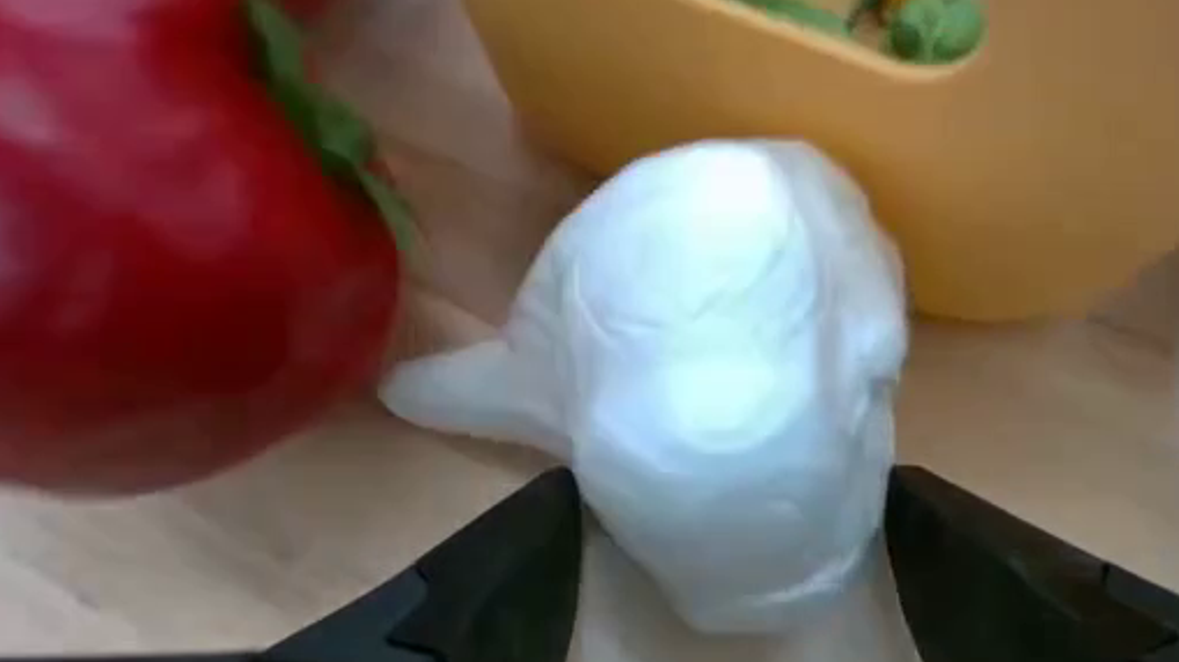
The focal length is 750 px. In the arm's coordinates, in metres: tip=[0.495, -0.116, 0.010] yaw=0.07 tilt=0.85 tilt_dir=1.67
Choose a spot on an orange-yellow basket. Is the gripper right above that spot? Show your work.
Orange-yellow basket: pixel (1119, 142)
Where the gripper would land: (740, 503)
Offset right in the picture ≈ 0.038 m
Offset up in the picture ≈ 0.021 m
Picture right, in the arm's axes = (cos(yaw), sin(yaw)) = (cos(0.07), sin(0.07)) = (0.998, 0.070)
Picture up, in the arm's axes = (-sin(yaw), cos(yaw)) = (-0.070, 0.998)
Move = offset right × picture right + offset up × picture up = 0.038 × (0.998, 0.070) + 0.021 × (-0.070, 0.998) = (0.036, 0.024) m
Target = tip + move = (0.495, -0.116) + (0.036, 0.024) = (0.531, -0.092) m
Distance to move = √(0.036² + 0.024²) = 0.043 m
Lined up (within 0.02 m)? 0.043 ≥ 0.02, so no
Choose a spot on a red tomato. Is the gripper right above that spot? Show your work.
Red tomato: pixel (123, 230)
Where the gripper would land: (740, 503)
Offset right in the picture ≈ -0.055 m
Offset up in the picture ≈ 0.005 m
Picture right, in the arm's axes = (cos(yaw), sin(yaw)) = (cos(0.07), sin(0.07)) = (0.998, 0.070)
Picture up, in the arm's axes = (-sin(yaw), cos(yaw)) = (-0.070, 0.998)
Move = offset right × picture right + offset up × picture up = -0.055 × (0.998, 0.070) + 0.005 × (-0.070, 0.998) = (-0.055, 0.001) m
Target = tip + move = (0.495, -0.116) + (-0.055, 0.001) = (0.440, -0.115) m
Distance to move = √((-0.055)² + 0.001²) = 0.055 m
Lined up (within 0.02 m)? 0.055 ≥ 0.02, so no
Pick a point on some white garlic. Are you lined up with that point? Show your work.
White garlic: pixel (714, 371)
Where the gripper would land: (740, 503)
Offset right in the picture ≈ -0.005 m
Offset up in the picture ≈ 0.003 m
Picture right, in the arm's axes = (cos(yaw), sin(yaw)) = (cos(0.07), sin(0.07)) = (0.998, 0.070)
Picture up, in the arm's axes = (-sin(yaw), cos(yaw)) = (-0.070, 0.998)
Move = offset right × picture right + offset up × picture up = -0.005 × (0.998, 0.070) + 0.003 × (-0.070, 0.998) = (-0.005, 0.003) m
Target = tip + move = (0.495, -0.116) + (-0.005, 0.003) = (0.490, -0.113) m
Distance to move = √((-0.005)² + 0.003²) = 0.006 m
Lined up (within 0.02 m)? 0.006 < 0.02, so yes
